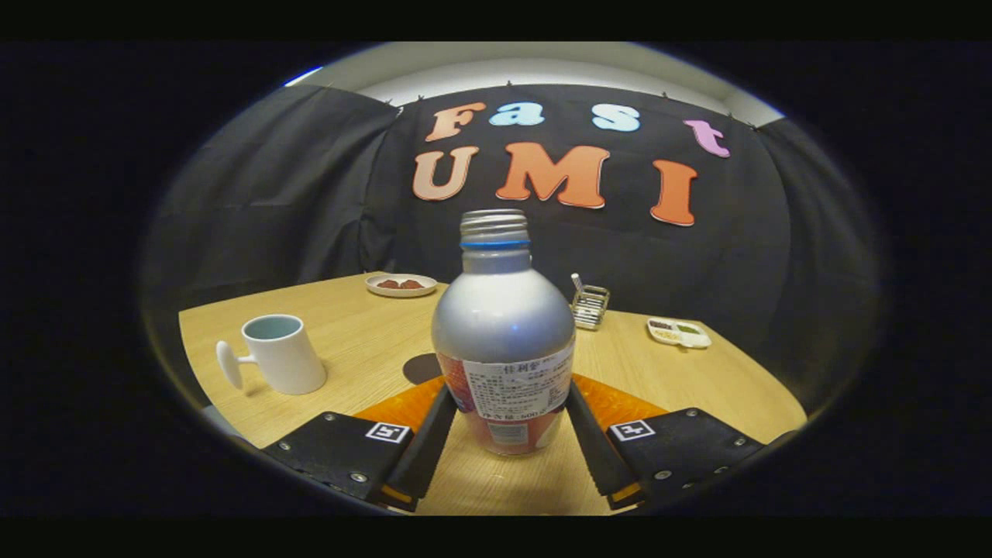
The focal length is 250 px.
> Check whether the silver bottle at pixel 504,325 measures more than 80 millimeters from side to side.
No.
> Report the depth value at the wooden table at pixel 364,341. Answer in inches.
14.5 inches.
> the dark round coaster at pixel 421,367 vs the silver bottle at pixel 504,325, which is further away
The dark round coaster.
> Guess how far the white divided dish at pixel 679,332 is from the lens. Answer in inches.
19.3 inches.
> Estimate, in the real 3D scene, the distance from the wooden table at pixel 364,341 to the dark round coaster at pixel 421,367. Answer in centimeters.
12.6 centimeters.
